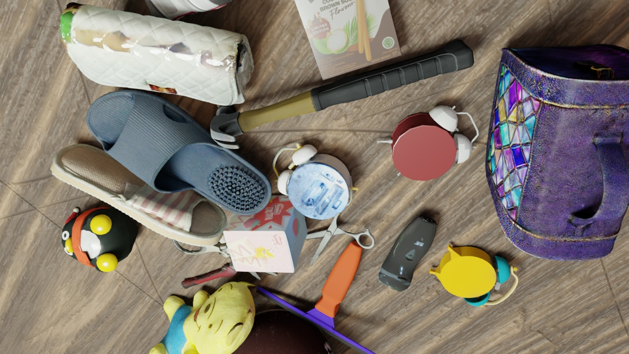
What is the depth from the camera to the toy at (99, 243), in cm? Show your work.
Opposite edges: (61, 234), (137, 234)
Physical size parallel to the image plane ≈ 12.2 cm
Size in pixels = 137 - 61 = 76 px
Focal length ≈ 450 px
Depth = focal length · physical size / size in pixels = 450 · 12.2 / 76 = 72.2 cm
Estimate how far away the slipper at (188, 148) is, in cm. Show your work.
Opposite edges: (101, 96), (256, 213)
Physical size parallel to the image plane ≈ 25.4 cm
Size in pixels = √((256 - 101)² + (213 - 96)²) = 194 px
Depth = focal length · physical size / size in pixels = 450 · 25.4 / 194 = 58.9 cm
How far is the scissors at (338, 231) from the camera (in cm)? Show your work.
Opposite edges: (310, 261), (374, 243)
Physical size parallel to the image plane ≈ 10.3 cm
Size in pixels = √((374 - 310)² + (261 - 243)²) = 66 px
Depth = focal length · physical size / size in pixels = 450 · 10.3 / 66 = 70.2 cm
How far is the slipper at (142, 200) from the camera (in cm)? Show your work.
Opposite edges: (53, 158), (222, 234)
Physical size parallel to the image plane ≈ 26.8 cm
Size in pixels = √((222 - 53)² + (234 - 158)²) = 185 px
Depth = focal length · physical size / size in pixels = 450 · 26.8 / 185 = 65.2 cm
